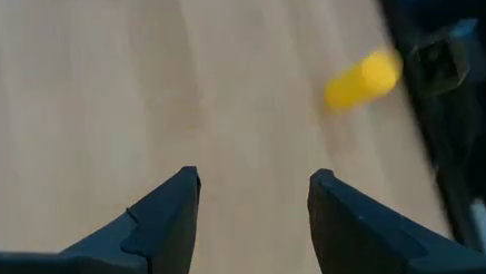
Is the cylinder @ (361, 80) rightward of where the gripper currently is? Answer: yes
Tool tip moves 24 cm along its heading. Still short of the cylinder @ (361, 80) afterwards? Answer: no
